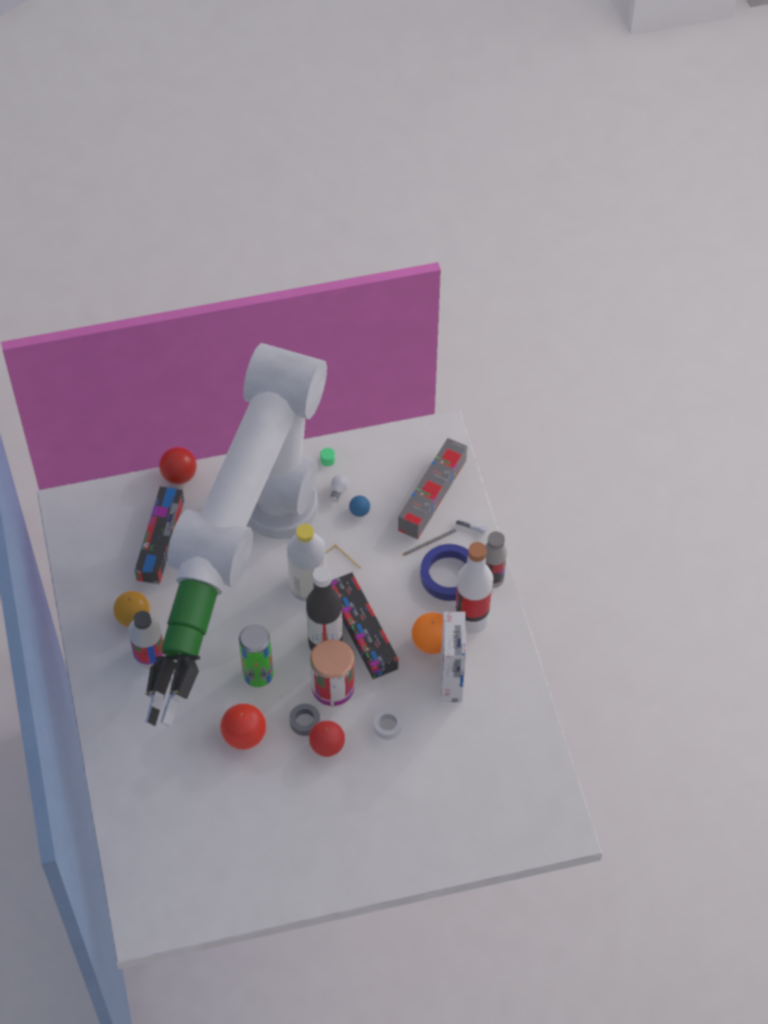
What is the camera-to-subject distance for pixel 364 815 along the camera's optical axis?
324.2cm

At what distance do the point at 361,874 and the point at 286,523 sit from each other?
673mm

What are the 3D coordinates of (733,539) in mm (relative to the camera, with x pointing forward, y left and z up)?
(4597, -822, -65)

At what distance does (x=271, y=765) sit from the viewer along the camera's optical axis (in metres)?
3.292

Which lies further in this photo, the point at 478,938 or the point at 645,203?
the point at 645,203

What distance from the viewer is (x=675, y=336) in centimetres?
492.7

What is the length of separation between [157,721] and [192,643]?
0.668 feet

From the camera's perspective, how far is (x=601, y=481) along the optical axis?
4.686 m

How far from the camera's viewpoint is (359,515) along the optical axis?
3543mm

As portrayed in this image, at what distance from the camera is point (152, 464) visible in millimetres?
3964

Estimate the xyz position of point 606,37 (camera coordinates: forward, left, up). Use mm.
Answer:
(5509, -627, 1337)

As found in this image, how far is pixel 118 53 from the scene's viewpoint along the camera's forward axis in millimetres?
5470

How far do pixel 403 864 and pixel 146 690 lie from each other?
51.0cm

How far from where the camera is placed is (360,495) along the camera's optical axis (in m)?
3.548

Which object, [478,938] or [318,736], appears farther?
[478,938]

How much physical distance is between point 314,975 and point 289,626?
0.948 m

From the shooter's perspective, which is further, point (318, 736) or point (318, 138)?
point (318, 138)
